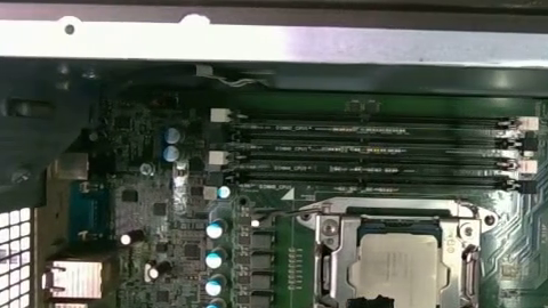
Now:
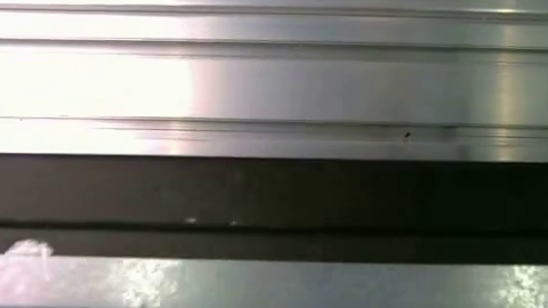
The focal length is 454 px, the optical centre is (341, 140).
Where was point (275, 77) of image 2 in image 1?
hidden
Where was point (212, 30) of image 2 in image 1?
out of view
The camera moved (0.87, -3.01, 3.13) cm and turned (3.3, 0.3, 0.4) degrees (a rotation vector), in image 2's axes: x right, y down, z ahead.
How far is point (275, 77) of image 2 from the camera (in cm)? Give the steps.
Same point in image 1: hidden, so can't triangulate
Depth ≈ 22.0 cm
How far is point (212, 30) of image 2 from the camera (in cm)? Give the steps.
Same point in image 1: out of view, so can't triangulate
Depth ≈ 22.1 cm
